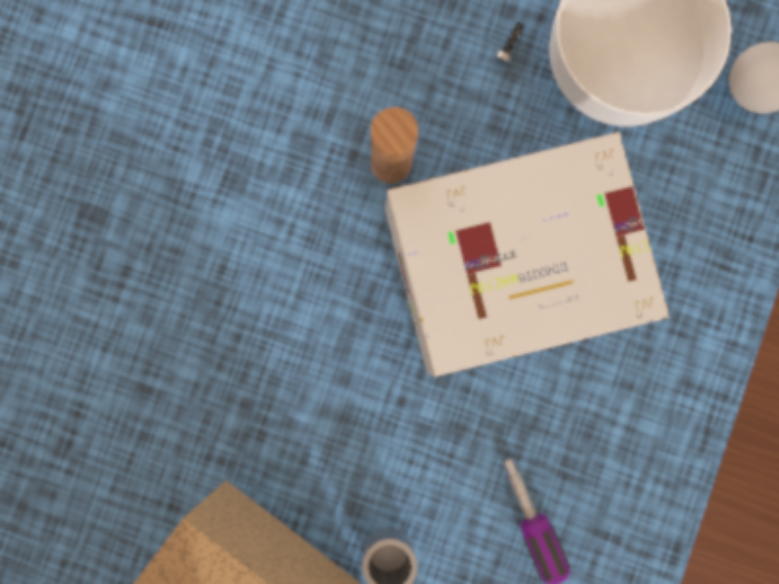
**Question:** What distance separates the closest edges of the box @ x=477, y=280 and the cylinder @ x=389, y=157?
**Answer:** about 15 millimeters

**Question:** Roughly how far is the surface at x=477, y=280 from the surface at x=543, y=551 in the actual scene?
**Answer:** about 176 millimeters

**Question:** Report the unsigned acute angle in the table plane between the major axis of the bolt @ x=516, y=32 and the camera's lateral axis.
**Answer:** about 63 deg

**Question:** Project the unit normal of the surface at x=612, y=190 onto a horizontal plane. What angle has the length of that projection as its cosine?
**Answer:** about 90 deg

